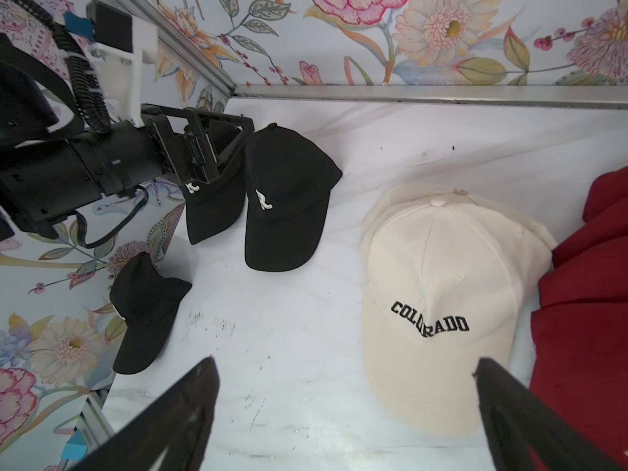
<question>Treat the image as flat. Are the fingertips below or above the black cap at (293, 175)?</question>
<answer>Below.</answer>
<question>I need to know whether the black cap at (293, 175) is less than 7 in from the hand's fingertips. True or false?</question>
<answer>False.</answer>
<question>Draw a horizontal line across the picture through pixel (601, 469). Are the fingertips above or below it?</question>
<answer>Above.</answer>
